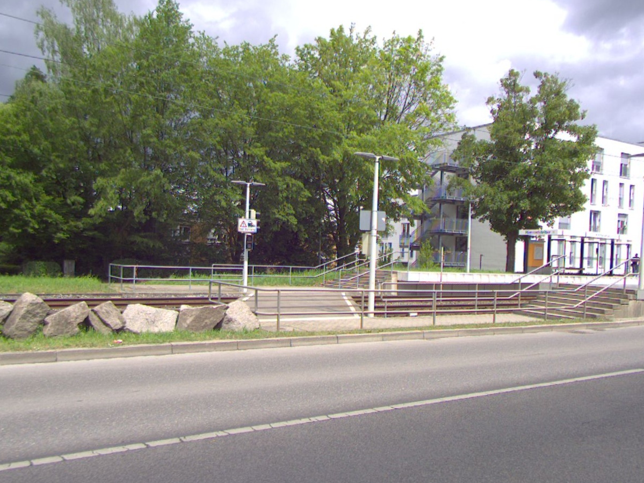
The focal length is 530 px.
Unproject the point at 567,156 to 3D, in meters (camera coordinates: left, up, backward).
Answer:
(-15.02, 5.02, -34.70)

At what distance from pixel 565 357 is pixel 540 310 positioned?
314 inches

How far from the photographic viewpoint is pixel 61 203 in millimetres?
29330

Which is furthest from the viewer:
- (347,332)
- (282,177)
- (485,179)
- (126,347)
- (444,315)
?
(485,179)

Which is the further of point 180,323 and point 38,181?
point 38,181

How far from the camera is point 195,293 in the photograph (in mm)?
18086

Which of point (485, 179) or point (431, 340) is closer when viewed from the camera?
point (431, 340)

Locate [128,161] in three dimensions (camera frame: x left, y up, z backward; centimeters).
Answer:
(1200, 474, -3181)

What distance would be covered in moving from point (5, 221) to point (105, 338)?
24.2 m

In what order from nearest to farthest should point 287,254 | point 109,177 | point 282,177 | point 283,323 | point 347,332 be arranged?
point 347,332, point 283,323, point 109,177, point 282,177, point 287,254

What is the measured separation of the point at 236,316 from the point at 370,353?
8.40ft

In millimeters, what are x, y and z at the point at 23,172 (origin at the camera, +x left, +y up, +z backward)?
(15958, 3573, -26890)

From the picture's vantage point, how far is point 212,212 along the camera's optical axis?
37.4 m

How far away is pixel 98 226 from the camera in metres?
30.3

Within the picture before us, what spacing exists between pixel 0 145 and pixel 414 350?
2811cm

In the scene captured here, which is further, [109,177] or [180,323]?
[109,177]

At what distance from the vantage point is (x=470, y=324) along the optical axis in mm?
11957

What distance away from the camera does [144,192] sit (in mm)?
31228

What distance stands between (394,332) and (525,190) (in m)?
28.3

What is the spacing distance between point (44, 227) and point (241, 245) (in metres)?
13.2

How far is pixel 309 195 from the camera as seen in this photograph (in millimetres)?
36057

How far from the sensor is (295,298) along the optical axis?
17288 millimetres

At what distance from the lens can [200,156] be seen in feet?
99.6
